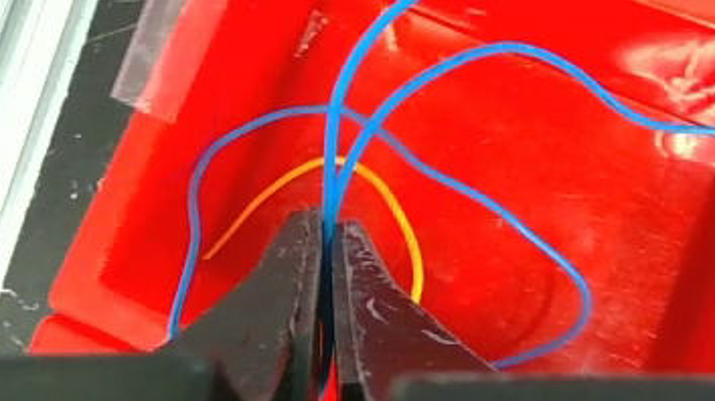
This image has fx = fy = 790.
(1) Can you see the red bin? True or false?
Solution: True.
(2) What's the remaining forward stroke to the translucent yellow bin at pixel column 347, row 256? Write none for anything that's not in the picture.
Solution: none
